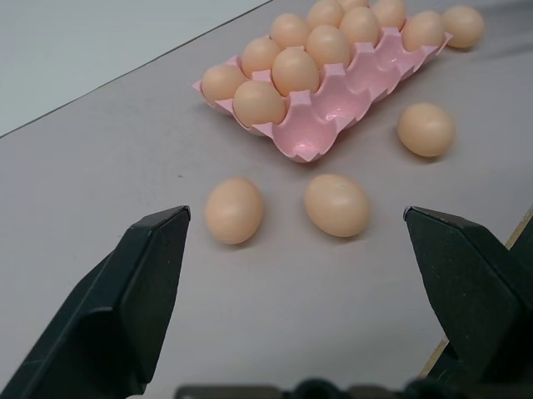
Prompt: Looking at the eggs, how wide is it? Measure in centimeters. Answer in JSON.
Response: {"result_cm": 3.9}

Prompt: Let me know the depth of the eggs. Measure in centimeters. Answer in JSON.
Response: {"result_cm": 20.5}

